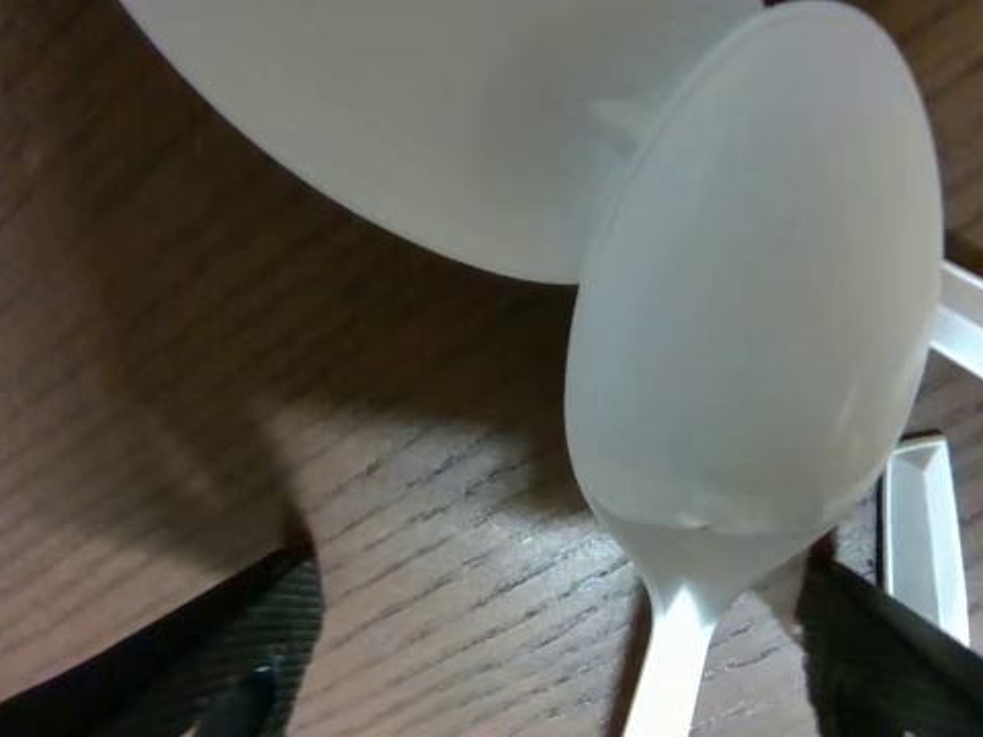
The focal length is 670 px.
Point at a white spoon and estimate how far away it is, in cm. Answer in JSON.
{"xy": [758, 287], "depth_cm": 6.7}
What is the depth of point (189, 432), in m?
0.09
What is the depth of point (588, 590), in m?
0.10
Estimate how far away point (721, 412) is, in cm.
7.2
